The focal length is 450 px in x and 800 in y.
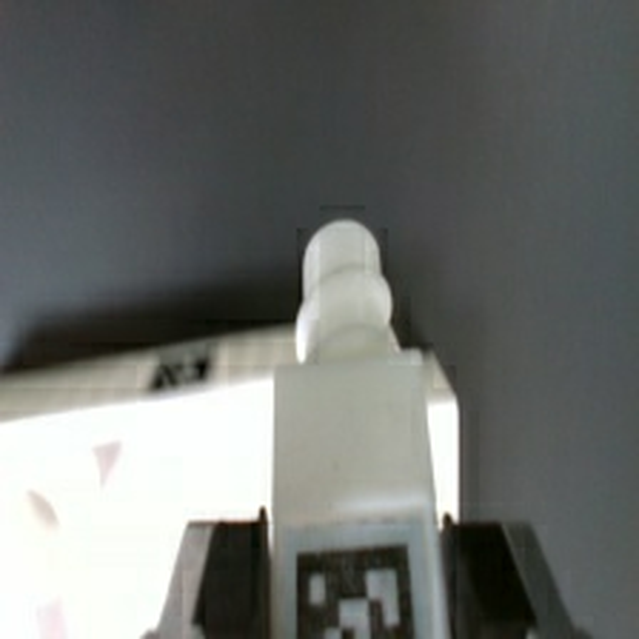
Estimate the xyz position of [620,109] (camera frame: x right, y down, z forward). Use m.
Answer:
(0.120, -0.047, 0.183)

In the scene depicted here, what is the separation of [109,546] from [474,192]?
16.8cm

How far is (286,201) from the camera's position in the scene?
17.7cm

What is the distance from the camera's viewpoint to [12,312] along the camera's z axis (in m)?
0.18

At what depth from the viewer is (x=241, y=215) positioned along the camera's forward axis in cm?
17.6

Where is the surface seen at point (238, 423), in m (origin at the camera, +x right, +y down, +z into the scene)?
(-0.035, 0.025, 0.181)

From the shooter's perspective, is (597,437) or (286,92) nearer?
(286,92)

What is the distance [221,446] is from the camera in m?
0.18

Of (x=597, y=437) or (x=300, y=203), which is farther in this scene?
(x=597, y=437)

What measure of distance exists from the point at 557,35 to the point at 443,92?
0.05 metres

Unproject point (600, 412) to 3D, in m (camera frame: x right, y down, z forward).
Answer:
(0.121, 0.024, 0.198)

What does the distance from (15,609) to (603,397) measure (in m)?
0.25

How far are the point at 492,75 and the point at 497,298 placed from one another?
0.165 ft

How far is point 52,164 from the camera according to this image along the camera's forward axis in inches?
6.71

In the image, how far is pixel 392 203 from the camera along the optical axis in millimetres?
180

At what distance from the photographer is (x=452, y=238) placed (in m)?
0.18

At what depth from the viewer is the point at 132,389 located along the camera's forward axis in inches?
6.76

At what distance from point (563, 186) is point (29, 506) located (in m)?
0.23

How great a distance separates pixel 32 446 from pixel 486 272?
182mm

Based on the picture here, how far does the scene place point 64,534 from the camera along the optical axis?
18.2 centimetres

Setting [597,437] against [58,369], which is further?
[597,437]
